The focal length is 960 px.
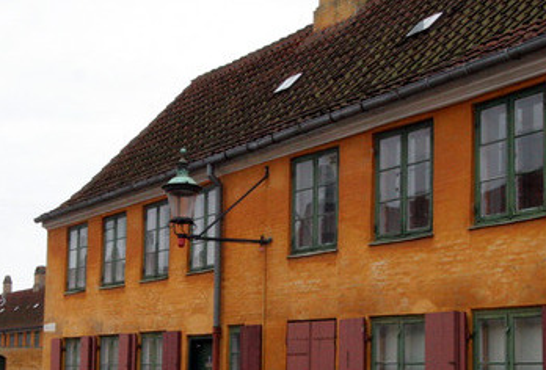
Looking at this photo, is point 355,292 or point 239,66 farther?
point 239,66

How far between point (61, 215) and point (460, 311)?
40.9 feet

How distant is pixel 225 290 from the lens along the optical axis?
1591 cm

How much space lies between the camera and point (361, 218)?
1324cm

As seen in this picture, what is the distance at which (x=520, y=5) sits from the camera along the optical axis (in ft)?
40.7

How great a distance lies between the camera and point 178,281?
17262 millimetres

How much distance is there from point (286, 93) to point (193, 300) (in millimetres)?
3956

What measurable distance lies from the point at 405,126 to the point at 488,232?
2169 mm

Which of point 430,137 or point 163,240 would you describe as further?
point 163,240

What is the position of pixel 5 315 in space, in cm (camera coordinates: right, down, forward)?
(-2065, 1010, 7300)

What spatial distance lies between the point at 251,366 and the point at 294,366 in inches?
41.4

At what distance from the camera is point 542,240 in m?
10.6

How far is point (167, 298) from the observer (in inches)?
690

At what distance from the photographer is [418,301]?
39.4 ft

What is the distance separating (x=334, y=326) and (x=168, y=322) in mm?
4908

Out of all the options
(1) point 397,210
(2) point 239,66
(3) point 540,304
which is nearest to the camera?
(3) point 540,304

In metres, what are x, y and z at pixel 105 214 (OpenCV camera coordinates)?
(-3.52, 0.62, 20.12)

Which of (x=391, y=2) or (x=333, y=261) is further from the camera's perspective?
(x=391, y=2)

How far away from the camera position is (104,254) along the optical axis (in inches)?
791

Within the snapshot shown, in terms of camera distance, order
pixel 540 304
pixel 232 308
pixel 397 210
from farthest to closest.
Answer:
pixel 232 308
pixel 397 210
pixel 540 304

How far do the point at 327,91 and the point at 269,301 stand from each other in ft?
11.1

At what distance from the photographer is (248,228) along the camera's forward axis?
15.6 meters

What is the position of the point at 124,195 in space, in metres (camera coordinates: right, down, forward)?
(-2.94, 0.21, 19.02)
